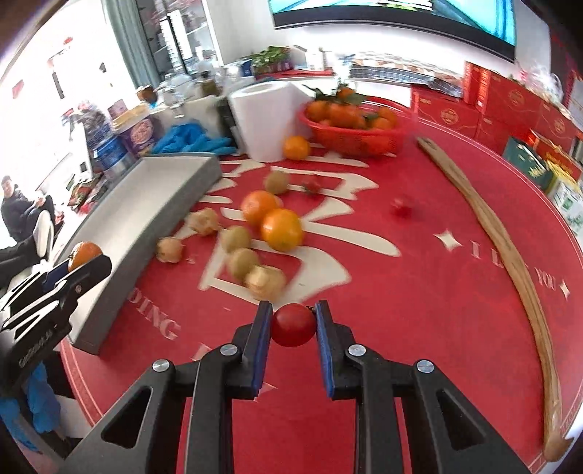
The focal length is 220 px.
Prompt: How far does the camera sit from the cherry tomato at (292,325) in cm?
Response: About 10.4 cm

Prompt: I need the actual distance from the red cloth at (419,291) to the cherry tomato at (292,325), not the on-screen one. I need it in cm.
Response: About 11.1 cm

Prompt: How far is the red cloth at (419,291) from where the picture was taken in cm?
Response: About 15.4 cm

